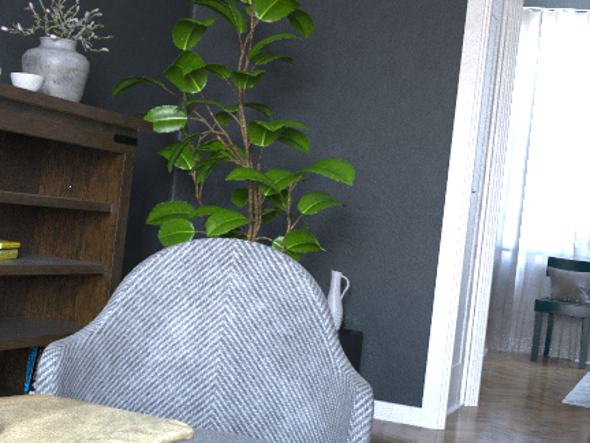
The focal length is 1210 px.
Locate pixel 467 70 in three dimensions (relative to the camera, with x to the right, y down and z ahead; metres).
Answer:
(0.78, -0.68, 5.54)

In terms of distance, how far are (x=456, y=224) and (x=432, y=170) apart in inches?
11.0

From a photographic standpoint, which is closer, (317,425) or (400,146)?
(317,425)

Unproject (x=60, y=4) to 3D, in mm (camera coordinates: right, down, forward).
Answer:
(-849, -786, 4325)

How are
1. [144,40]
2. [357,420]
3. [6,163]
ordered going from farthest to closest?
[144,40], [6,163], [357,420]

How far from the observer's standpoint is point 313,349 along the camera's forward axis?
249cm

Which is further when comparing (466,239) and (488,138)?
(488,138)

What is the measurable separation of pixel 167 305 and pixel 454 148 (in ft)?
10.5

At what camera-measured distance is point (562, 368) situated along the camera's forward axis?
908cm

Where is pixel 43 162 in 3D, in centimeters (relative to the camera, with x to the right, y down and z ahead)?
(-98, -23, 465)

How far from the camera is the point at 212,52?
5955mm

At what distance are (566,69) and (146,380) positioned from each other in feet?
26.0

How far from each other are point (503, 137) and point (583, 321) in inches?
126

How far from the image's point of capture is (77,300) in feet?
15.1

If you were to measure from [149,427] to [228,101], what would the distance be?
4272 mm

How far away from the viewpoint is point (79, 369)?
7.88 feet

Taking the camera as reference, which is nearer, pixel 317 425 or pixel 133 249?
pixel 317 425

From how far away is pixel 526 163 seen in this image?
998 cm

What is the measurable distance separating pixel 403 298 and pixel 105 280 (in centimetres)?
166

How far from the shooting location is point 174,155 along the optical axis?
4.78 metres

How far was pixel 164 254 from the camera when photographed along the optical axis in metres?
2.57

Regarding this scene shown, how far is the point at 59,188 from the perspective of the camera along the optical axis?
4624 millimetres

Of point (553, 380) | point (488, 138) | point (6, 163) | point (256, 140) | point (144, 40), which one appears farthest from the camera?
point (553, 380)
